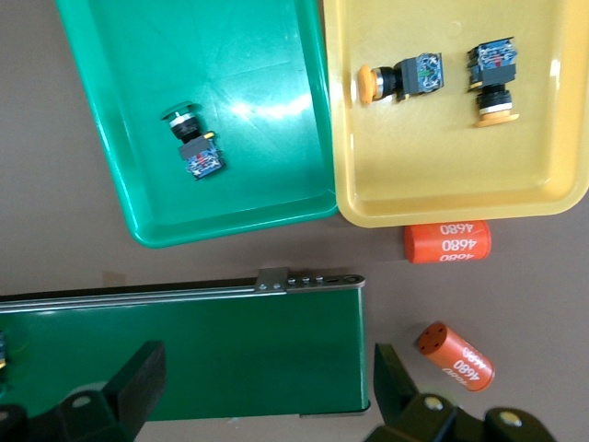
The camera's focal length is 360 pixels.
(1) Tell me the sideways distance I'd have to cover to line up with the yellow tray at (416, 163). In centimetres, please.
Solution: right: 14.7 cm
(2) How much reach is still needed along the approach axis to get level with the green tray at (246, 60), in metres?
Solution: 0.239 m
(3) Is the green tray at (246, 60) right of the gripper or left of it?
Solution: left
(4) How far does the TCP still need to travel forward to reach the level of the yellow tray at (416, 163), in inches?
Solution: 9.6 in
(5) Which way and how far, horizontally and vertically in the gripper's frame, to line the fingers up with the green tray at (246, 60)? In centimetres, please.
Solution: left: 4.1 cm, then up: 20.6 cm
